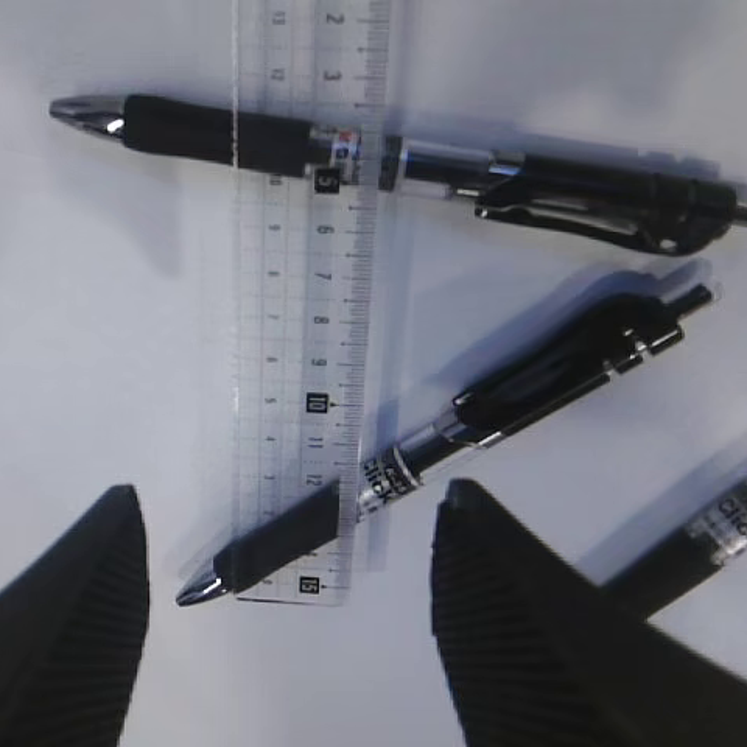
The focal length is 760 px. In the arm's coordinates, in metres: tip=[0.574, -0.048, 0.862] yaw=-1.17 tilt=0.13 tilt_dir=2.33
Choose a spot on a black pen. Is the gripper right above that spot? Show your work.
Black pen: at (744, 514)
Going straight down, the gripper lands at: (312, 331)
Error right in the image: about 0.100 m
Error up in the image: about -0.037 m
Image right, in the arm's axes = (cos(yaw), sin(yaw)) = (cos(-1.17), sin(-1.17)) = (0.390, -0.921)
Image up, in the arm's axes = (-sin(yaw), cos(yaw)) = (0.921, 0.390)
Move = error right * image right + error up * image up = 0.100 * (0.390, -0.921) + (-0.037) * (0.921, 0.390) = (0.005, -0.107) m
Goal = tip + move = (0.574, -0.048) + (0.005, -0.107) = (0.579, -0.155) m
Length of the move = sqrt(0.005^2 + (-0.107)^2) = 0.107 m
Lined up (within 0.02 m)? 0.107 >= 0.02, so no
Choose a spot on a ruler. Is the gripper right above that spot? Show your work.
Ruler: at (308, 55)
Going straight down, the gripper lands at: (312, 331)
Error right in the image: about -0.002 m
Error up in the image: about 0.059 m
Image right, in the arm's axes = (cos(yaw), sin(yaw)) = (cos(-1.17), sin(-1.17)) = (0.390, -0.921)
Image up, in the arm's axes = (-sin(yaw), cos(yaw)) = (0.921, 0.390)
Move = error right * image right + error up * image up = -0.002 * (0.390, -0.921) + 0.059 * (0.921, 0.390) = (0.054, 0.025) m
Goal = tip + move = (0.574, -0.048) + (0.054, 0.025) = (0.628, -0.023) m
Length of the move = sqrt(0.054^2 + 0.025^2) = 0.060 m
Lined up (within 0.02 m)? 0.060 >= 0.02, so no
